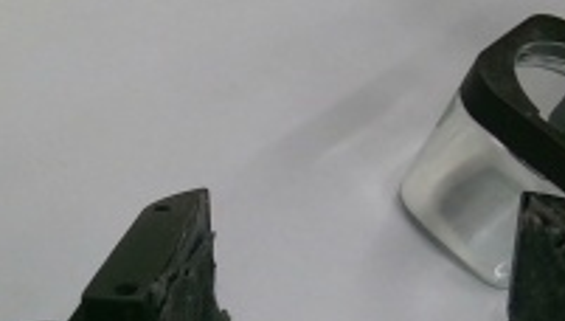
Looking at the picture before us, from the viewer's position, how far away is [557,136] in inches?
8.11

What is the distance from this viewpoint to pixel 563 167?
0.206 metres

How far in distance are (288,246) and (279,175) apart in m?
0.037

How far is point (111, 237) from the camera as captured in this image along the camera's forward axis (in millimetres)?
236

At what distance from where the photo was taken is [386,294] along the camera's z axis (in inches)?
9.70

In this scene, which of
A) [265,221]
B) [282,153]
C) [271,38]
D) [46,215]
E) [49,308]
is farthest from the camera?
[271,38]

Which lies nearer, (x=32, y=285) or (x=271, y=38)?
(x=32, y=285)

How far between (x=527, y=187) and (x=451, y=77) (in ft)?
0.468

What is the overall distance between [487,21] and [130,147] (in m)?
0.251

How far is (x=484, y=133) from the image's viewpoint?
0.726ft

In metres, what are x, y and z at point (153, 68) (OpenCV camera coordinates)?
(-0.062, -0.043, 0.301)

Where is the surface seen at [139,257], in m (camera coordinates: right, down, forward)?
(-0.019, 0.013, 0.081)

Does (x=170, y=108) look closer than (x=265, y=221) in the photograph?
No

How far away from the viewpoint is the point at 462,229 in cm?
25.1

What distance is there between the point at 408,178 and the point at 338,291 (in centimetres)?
6.2

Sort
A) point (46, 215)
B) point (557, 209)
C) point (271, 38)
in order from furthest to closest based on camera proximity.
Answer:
point (271, 38), point (46, 215), point (557, 209)

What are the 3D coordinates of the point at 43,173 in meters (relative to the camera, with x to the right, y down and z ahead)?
(-0.095, 0.006, 0.248)

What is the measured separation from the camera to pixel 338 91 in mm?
320

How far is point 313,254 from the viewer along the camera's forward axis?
25.1 centimetres

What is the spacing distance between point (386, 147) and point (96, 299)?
243 mm

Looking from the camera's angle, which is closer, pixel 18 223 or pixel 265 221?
pixel 18 223

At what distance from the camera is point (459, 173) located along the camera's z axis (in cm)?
24.0

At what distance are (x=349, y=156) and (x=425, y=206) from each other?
48mm
